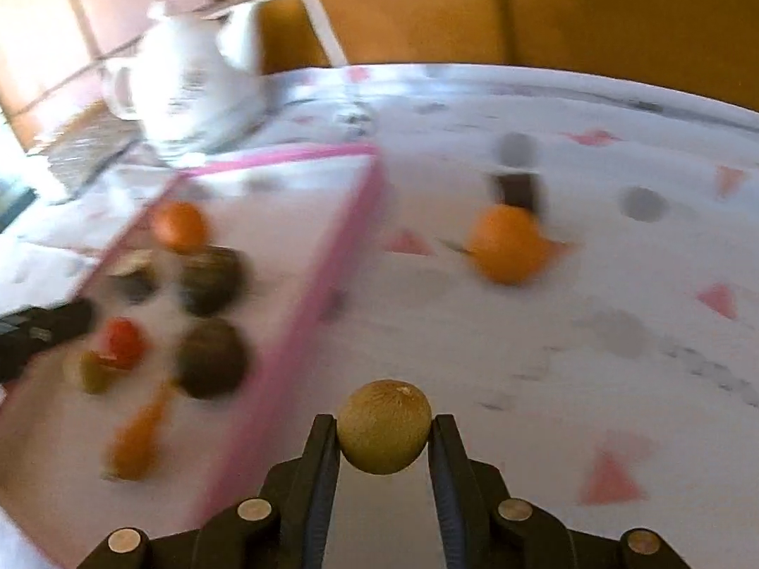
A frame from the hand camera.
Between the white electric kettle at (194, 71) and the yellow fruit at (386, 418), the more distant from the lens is the white electric kettle.
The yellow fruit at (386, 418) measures 2.4 centimetres across.
